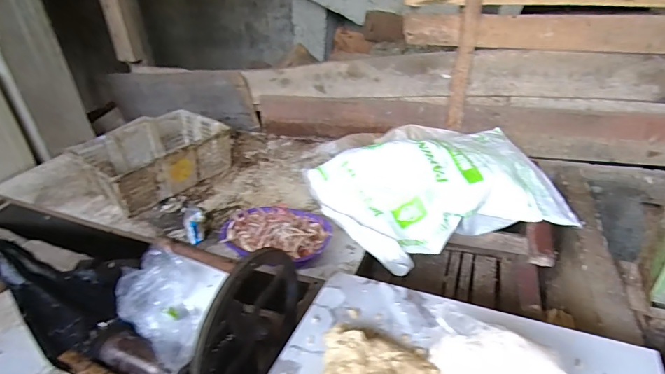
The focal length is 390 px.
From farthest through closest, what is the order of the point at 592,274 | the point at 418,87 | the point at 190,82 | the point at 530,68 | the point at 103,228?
the point at 190,82, the point at 418,87, the point at 530,68, the point at 103,228, the point at 592,274

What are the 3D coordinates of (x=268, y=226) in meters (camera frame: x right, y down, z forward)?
(-0.175, 0.108, 1.076)

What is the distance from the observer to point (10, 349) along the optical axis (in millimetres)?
906

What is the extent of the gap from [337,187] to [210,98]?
39.41 inches

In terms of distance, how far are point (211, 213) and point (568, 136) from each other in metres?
1.297

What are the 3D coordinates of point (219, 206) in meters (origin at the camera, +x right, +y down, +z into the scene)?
(-0.373, 0.066, 1.302)

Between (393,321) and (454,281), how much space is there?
637 mm

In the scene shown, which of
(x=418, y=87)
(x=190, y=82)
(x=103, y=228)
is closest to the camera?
(x=103, y=228)

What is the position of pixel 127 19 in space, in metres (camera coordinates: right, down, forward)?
(-0.935, -0.763, 1.796)

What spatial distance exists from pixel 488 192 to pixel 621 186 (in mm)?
684

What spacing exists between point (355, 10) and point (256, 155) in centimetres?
140.7

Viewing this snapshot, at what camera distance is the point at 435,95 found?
5.018 feet

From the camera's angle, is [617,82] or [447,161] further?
[617,82]

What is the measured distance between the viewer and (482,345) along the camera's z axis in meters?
0.508

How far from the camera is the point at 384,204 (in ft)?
3.677

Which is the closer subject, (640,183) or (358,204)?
(358,204)

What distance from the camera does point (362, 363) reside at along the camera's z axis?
52.2 cm

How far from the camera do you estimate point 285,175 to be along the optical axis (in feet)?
4.809

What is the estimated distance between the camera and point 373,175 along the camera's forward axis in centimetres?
116.7

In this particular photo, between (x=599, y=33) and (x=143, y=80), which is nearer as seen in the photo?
(x=599, y=33)

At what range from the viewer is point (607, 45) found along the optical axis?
1268 millimetres

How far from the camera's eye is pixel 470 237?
1.143 meters

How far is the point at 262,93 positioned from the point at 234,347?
128.7cm
